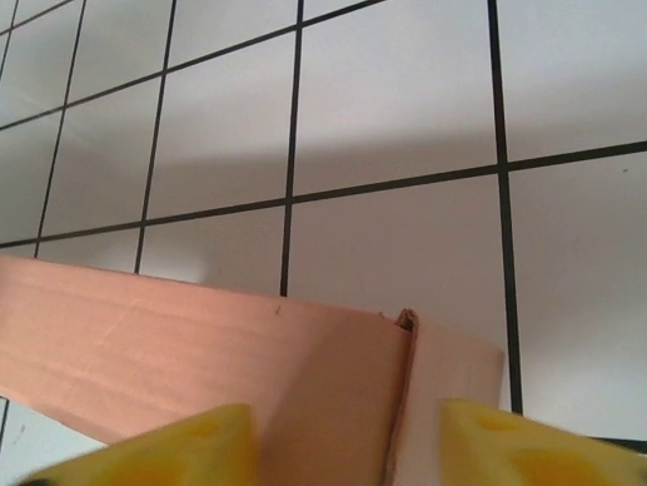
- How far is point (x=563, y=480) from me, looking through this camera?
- Close to 6.9 centimeters.
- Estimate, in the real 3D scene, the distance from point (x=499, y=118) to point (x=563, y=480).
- roughly 16.0 centimeters
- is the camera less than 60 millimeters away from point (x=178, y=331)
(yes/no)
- no
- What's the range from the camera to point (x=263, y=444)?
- I'd say 9.6 centimeters.
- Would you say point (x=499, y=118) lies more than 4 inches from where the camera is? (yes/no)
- yes
